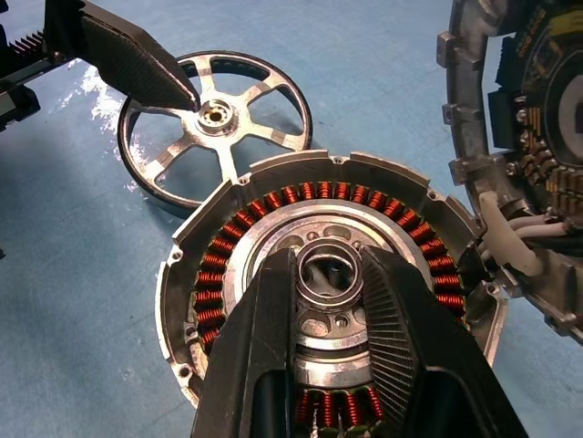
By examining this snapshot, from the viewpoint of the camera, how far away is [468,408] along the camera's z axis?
5.4cm

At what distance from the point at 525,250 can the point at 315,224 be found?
0.06 metres

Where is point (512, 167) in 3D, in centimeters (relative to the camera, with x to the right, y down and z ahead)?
(5.5, -1.2, 8.6)

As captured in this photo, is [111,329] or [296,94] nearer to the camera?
[111,329]

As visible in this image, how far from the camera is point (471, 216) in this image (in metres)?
0.11

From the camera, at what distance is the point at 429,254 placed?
0.360ft

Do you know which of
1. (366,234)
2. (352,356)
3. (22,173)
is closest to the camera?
(352,356)

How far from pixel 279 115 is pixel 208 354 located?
14.0 cm

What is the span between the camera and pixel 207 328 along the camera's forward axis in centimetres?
10.1

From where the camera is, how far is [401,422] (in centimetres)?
6.6

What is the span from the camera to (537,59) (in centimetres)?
7.2

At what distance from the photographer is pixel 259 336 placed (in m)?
0.07

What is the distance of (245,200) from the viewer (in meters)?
0.13

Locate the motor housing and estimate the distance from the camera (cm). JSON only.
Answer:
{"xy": [320, 301], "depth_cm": 9.5}

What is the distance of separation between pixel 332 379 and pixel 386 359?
0.02 meters

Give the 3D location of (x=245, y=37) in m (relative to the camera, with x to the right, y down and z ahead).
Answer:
(-0.028, -0.128, 0.254)

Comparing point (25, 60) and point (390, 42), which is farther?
point (390, 42)

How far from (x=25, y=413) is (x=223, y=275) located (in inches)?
3.21
